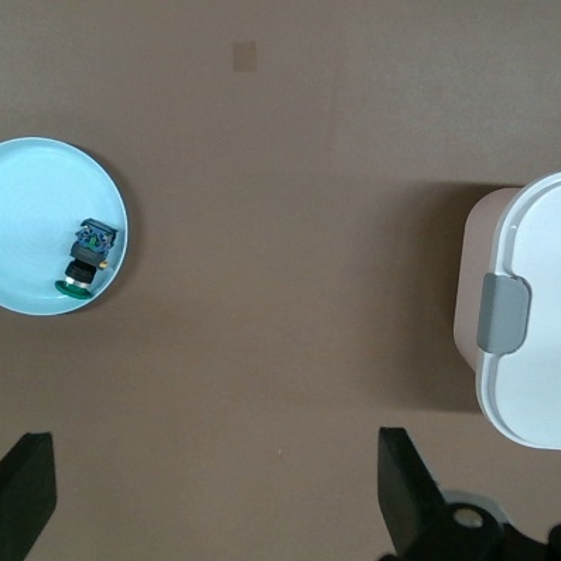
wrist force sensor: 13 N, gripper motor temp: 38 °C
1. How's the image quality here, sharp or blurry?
Fairly sharp, with soft shadows
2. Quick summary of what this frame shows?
A light blue plate holding a small green-and-black part and a lidded container with a grey latch sit on a plain brown surface, with black gripper fingers at the bottom edge.
3. Do I correct left or right to get aligned with the green-capped switch at (86,260)? Tell me briefly.
Easy: left.
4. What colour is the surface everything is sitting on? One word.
Brown
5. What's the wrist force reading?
13 N
6. If the end effector travels 200 mm straight along where it's pointed, does it stop short of the green-capped switch at (86,260)?
yep
